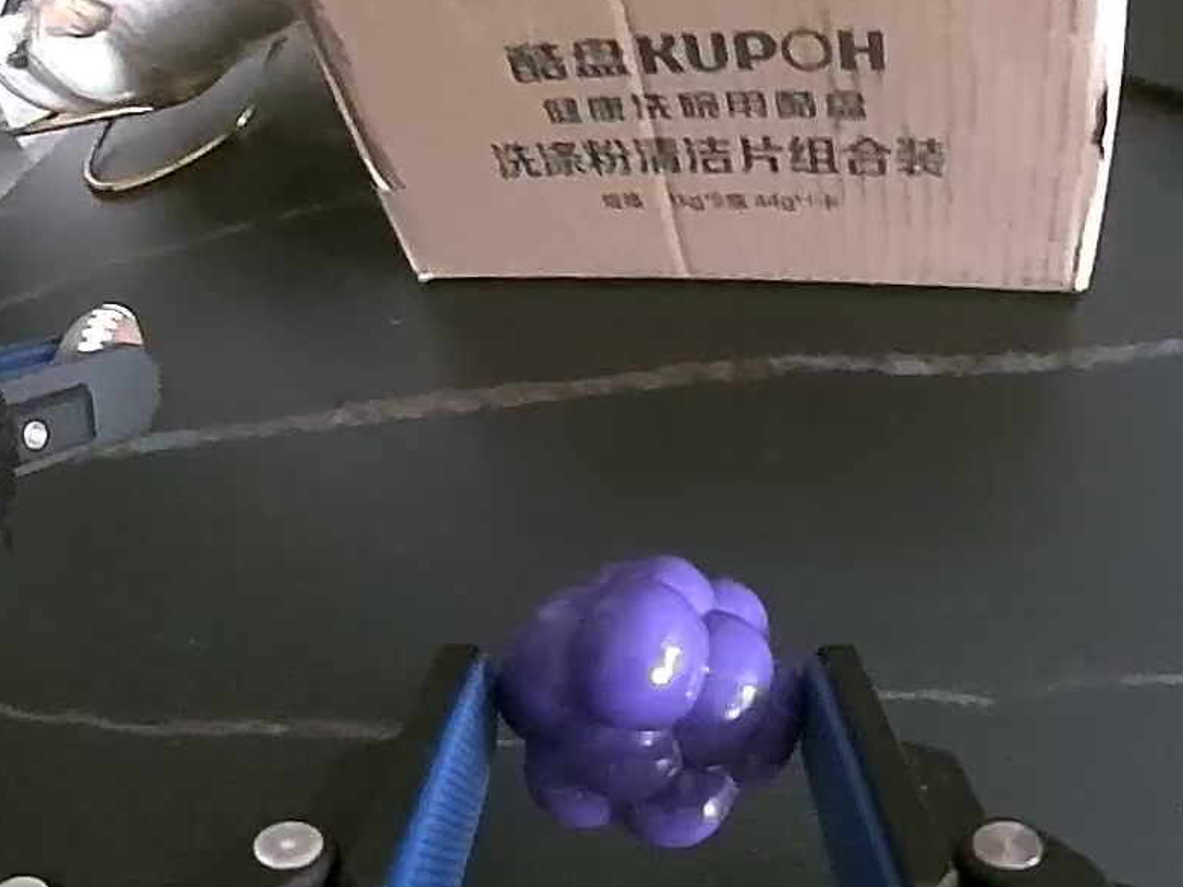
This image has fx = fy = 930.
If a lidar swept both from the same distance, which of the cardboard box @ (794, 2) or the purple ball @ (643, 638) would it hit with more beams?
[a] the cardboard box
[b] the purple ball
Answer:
[a]
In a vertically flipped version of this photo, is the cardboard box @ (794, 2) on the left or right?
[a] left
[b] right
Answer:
[b]
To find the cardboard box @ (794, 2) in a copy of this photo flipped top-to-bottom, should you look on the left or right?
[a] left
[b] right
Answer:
[b]
